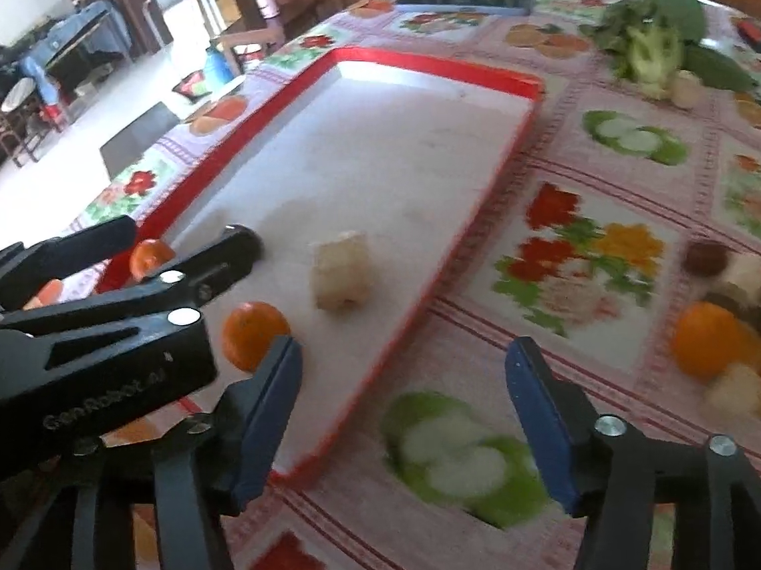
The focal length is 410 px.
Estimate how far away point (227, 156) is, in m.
0.298
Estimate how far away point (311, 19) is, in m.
1.376
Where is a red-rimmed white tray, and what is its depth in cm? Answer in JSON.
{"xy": [389, 146], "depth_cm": 29.1}
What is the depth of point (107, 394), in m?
0.072
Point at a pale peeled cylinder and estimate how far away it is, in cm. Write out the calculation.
Pixel: (341, 278)
Edges: (341, 233), (341, 309)
Size in the image = 309 − 233 = 76 px
Real size ≈ 3.8 cm
Distance from the camera = focal length × real size / size in the image = 410 × 3.8 / 76 = 20.5 cm
